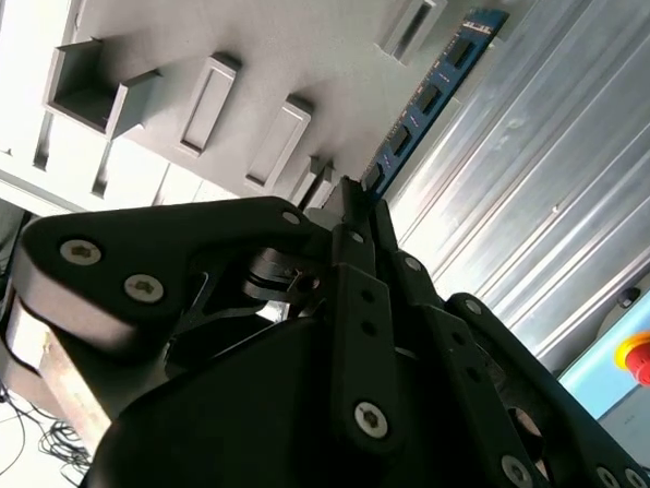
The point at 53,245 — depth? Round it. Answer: roughly 7cm
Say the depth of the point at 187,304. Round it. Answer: roughly 8cm
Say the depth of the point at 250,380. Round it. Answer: roughly 7cm
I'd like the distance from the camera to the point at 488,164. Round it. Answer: roughly 28cm
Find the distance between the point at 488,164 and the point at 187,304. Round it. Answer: roughly 24cm
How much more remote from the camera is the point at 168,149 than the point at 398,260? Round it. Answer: roughly 14cm
